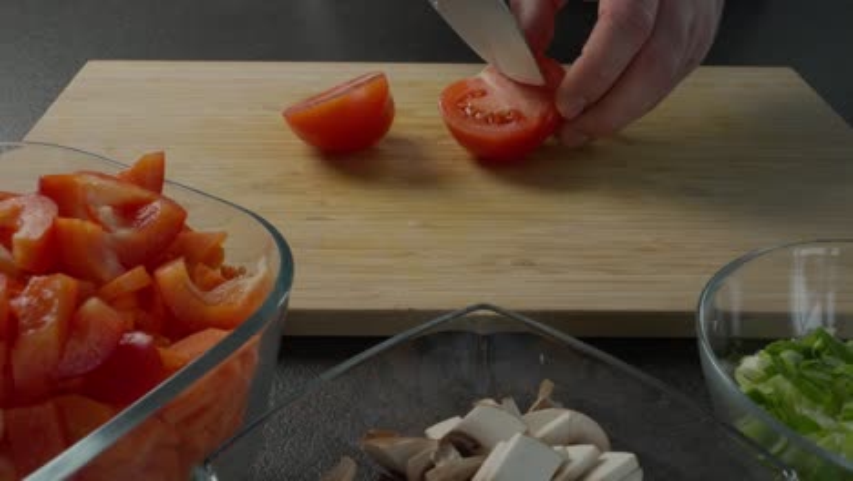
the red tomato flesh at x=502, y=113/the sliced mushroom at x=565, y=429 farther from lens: The red tomato flesh.
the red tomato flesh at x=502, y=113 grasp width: 59 mm.
